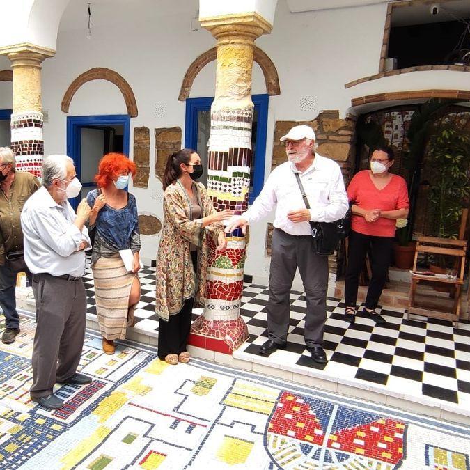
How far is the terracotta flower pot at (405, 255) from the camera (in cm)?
596.9
